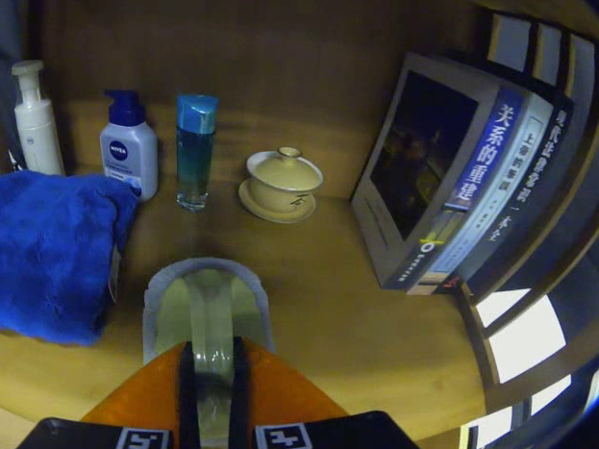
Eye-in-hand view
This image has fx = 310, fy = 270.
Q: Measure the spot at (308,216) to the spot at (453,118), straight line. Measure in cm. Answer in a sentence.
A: In the real scene, the spot at (308,216) and the spot at (453,118) are separated by 20.3 centimetres, point to point.
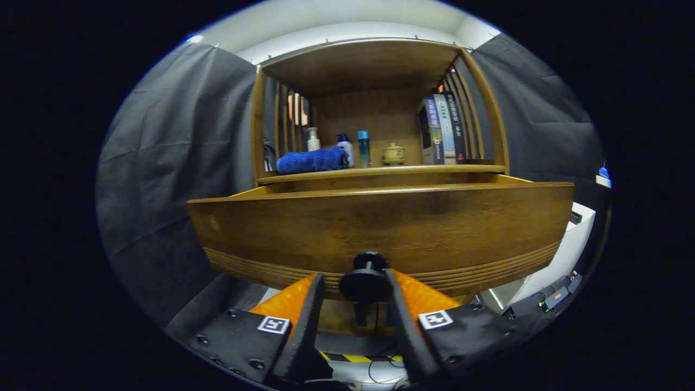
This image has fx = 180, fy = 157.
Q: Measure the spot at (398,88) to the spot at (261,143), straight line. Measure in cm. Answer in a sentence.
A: In the real scene, the spot at (398,88) and the spot at (261,143) are separated by 58.8 centimetres, point to point.
